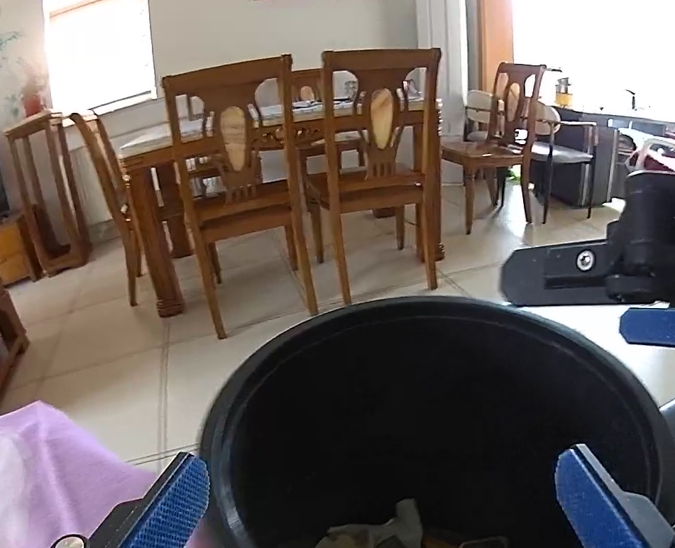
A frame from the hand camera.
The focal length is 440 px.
I want the depth gap: how far behind the spot at pixel (421, 412) is the spot at pixel (182, 331)? A rough figure will do. Answer in a sentence.
Taking the spot at pixel (421, 412) as the reference, the spot at pixel (182, 331) is farther away by 1.4 meters.

Tell me the depth offset from the spot at pixel (398, 113) to the spot at pixel (58, 323). A rough figure will do. Answer in a sentence.
Relative to the spot at pixel (398, 113), the spot at pixel (58, 323) is further back by 0.4 meters.

Distance of the spot at pixel (398, 113) relative to the spot at pixel (134, 338)? A rough figure will do. Answer in a sentence.
The distance from the spot at pixel (134, 338) to the spot at pixel (398, 113) is 1.4 meters.

Is the spot at pixel (134, 338) further back in the scene than the spot at pixel (618, 13)?
No.

